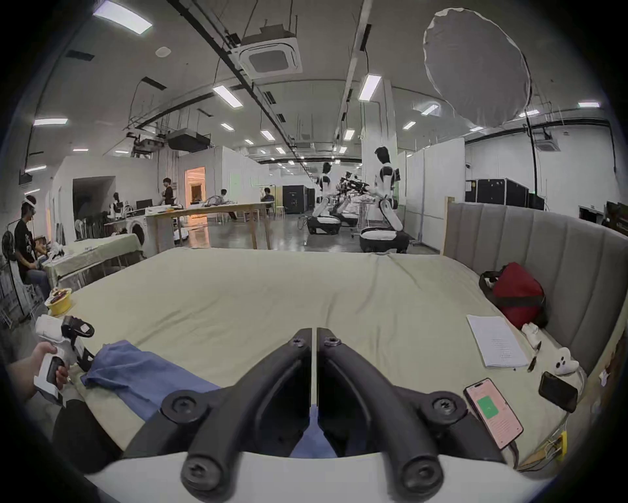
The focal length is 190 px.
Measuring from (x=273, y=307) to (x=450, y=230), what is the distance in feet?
3.468

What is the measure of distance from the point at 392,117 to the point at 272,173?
17.391 ft

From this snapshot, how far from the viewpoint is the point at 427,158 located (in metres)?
2.569

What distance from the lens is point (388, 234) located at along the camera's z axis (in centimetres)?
236.1

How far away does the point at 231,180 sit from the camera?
21.705 ft

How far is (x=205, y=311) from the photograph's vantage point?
47.7 centimetres

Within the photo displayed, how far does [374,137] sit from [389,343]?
6232 mm

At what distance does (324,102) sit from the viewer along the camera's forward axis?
5.817m

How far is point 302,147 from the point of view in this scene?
25.143 feet

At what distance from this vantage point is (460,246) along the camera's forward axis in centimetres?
81.2

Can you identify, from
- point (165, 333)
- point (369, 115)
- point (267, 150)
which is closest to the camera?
point (165, 333)

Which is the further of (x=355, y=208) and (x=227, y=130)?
(x=227, y=130)

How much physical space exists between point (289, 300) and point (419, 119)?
29.932 ft

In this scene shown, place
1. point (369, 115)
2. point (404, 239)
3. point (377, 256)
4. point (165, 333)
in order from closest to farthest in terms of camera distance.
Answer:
point (165, 333) → point (377, 256) → point (404, 239) → point (369, 115)

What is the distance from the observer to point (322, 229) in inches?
149.79

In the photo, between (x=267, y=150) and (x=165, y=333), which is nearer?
(x=165, y=333)

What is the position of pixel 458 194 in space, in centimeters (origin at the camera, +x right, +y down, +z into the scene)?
(198.5, -79.5, 197.3)

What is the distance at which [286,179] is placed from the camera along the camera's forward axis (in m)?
7.601

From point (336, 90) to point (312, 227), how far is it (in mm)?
5384

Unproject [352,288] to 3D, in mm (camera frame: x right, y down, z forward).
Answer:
(136, 131, 646)

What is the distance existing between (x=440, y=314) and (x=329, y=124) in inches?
360.57

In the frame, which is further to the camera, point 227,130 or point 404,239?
point 227,130

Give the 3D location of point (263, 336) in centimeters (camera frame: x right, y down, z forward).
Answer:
(-12.0, 20.0, 40.2)
